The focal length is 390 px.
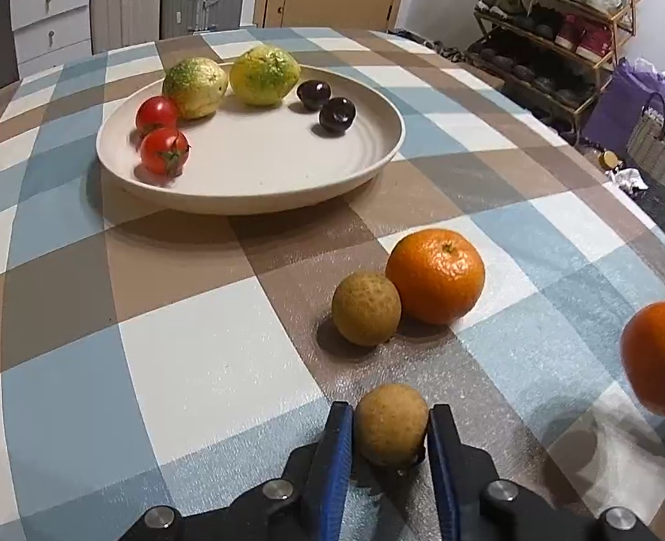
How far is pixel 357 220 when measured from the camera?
0.210 metres

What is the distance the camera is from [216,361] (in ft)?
0.476

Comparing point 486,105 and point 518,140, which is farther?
point 486,105

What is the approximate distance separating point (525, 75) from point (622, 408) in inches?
64.55

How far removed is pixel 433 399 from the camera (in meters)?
0.143

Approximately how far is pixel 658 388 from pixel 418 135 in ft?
0.829

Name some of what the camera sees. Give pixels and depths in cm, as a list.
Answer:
- small round tan longan [389, 433]: 11.1 cm

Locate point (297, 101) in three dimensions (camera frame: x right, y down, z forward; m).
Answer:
(-0.032, -0.136, 0.298)

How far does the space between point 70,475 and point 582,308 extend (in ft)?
0.846

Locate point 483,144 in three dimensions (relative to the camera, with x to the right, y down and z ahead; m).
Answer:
(0.125, -0.111, 0.307)

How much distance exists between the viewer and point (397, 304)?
14.6 cm

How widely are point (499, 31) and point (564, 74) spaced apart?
441mm

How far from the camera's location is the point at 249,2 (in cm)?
181.6

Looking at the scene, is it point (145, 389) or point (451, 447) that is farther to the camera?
point (145, 389)

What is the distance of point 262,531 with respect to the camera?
64 mm

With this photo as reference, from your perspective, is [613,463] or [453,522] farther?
[613,463]

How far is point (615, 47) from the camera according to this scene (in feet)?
3.406

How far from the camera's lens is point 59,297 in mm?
155
